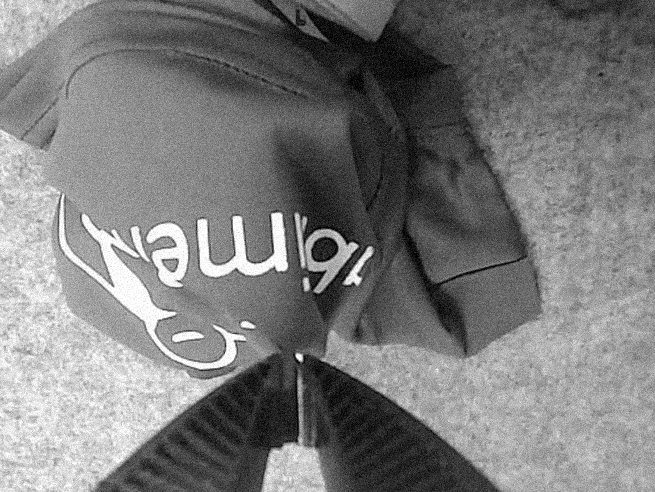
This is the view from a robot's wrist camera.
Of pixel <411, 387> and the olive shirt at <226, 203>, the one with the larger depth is pixel <411, 387>.
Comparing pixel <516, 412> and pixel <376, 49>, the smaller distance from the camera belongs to pixel <376, 49>.
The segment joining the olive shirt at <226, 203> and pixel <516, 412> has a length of 15 centimeters.
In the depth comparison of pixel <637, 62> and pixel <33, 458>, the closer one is pixel <637, 62>.
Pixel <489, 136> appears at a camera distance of 20 centimeters.
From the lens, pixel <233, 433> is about 10 centimeters away.
